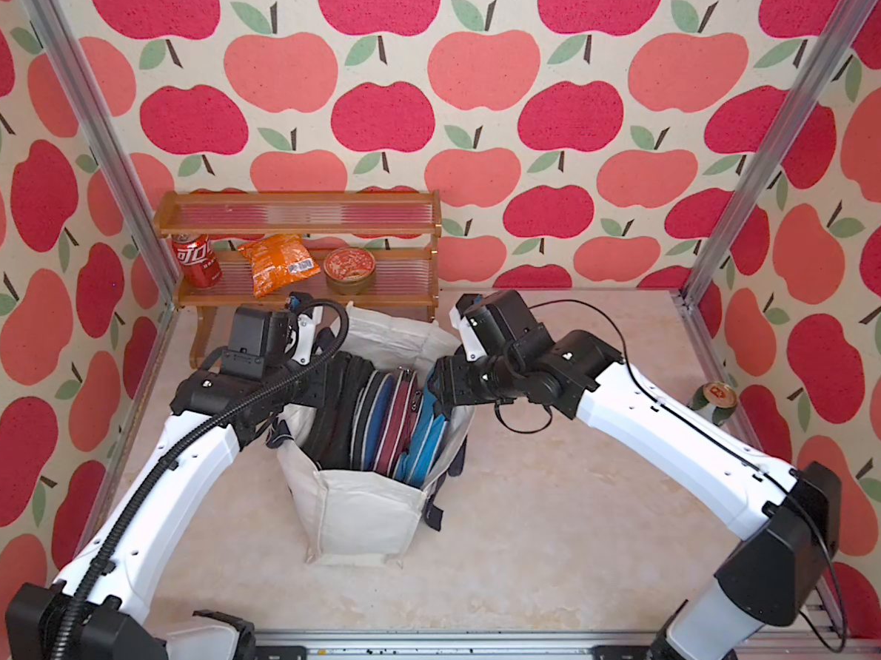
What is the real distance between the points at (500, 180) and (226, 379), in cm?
72.2
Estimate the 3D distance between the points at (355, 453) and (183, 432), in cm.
32.8
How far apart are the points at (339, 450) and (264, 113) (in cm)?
60.5
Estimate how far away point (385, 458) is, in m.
0.80
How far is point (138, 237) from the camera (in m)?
1.11
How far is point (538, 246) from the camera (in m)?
1.19
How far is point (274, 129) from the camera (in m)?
0.98
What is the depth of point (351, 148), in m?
1.01
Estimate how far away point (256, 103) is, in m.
0.95
